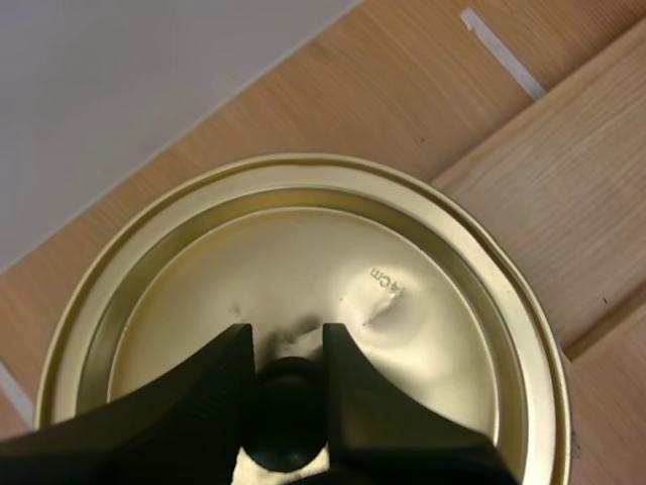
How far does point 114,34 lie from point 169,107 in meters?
0.077

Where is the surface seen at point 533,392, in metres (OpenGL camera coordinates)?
(0.064, -0.048, -0.123)

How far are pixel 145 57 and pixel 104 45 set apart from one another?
0.035 m

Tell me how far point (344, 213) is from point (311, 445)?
0.074 m

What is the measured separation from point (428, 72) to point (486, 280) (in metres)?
0.228

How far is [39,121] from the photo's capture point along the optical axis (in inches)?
11.91

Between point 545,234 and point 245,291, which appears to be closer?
point 245,291

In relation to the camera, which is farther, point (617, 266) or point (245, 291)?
point (617, 266)

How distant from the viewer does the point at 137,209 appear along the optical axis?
0.296 m

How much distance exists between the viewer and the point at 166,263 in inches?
5.53

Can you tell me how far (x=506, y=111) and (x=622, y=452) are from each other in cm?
26.0

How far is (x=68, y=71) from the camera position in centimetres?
30.7

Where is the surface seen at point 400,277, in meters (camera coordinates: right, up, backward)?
(0.024, -0.012, -0.136)

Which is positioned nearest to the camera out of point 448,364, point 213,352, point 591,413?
point 213,352

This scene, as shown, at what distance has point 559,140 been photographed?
0.288 m

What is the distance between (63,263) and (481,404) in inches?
11.89

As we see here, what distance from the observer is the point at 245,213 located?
141 mm

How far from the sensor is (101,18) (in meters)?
0.310

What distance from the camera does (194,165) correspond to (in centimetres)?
29.8

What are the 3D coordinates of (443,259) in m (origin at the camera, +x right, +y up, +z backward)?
(0.039, -0.006, -0.134)

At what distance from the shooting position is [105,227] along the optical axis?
0.295 metres

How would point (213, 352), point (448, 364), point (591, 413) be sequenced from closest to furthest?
point (213, 352)
point (448, 364)
point (591, 413)

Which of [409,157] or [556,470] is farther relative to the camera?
[409,157]
